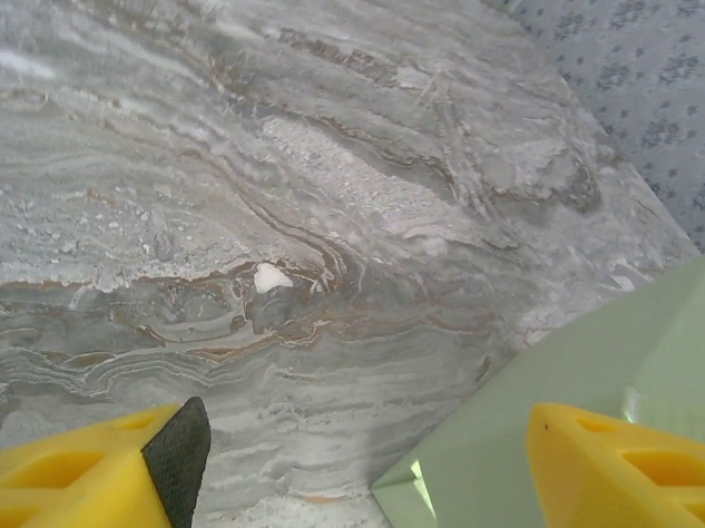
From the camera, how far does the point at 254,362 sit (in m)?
0.216

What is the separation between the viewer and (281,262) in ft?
0.827

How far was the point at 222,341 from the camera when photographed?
21.3cm

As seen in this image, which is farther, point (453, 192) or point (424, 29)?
point (424, 29)

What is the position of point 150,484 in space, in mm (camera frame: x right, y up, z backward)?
(-33, -36, -72)

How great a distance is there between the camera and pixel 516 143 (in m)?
0.469

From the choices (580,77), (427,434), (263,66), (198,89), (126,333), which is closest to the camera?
(126,333)

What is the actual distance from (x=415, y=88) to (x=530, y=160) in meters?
0.147

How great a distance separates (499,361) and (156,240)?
225mm

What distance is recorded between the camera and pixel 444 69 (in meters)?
0.479

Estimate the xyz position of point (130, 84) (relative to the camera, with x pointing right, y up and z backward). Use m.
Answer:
(-0.136, 0.110, -0.267)

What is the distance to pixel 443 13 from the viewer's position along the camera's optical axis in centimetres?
56.0

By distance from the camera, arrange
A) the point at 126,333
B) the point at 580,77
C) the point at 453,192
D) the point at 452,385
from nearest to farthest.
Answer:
1. the point at 126,333
2. the point at 452,385
3. the point at 453,192
4. the point at 580,77

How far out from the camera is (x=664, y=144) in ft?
2.021

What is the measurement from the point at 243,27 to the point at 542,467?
371 millimetres

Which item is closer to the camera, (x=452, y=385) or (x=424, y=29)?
(x=452, y=385)

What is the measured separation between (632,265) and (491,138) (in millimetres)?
199

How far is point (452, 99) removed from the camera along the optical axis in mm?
451

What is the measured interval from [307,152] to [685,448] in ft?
0.913

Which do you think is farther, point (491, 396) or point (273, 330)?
point (273, 330)

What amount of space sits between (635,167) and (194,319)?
0.692m

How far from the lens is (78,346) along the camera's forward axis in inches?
7.23

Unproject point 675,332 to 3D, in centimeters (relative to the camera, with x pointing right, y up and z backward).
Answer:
(10.1, -2.1, -13.4)
